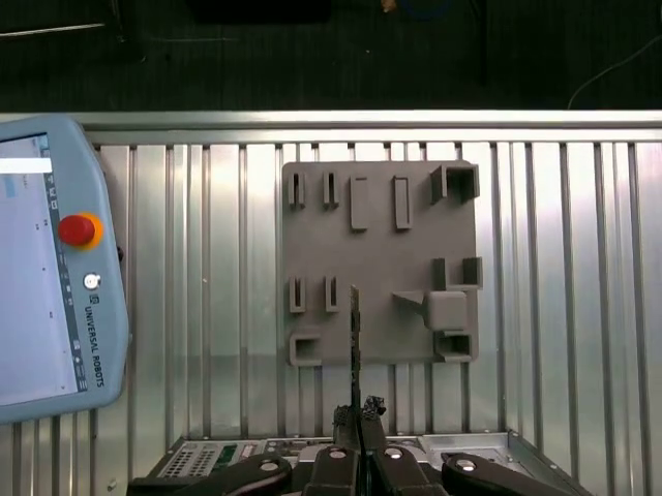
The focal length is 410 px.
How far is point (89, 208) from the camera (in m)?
0.399
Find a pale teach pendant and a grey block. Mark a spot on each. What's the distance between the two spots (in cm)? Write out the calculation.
Pale teach pendant: pixel (52, 269), depth ≈ 40.1 cm
Grey block: pixel (378, 264), depth ≈ 43.8 cm
Offset across the image ≈ 32.6 cm
Depth offset = 43.8 - 40.1 = 3.7 cm
Straight-line distance = sqrt(offset across the image^2 + depth offset^2) = sqrt(32.6^2 + 3.7^2) = 32.8 cm
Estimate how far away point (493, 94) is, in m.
1.282
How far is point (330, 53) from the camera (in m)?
1.267
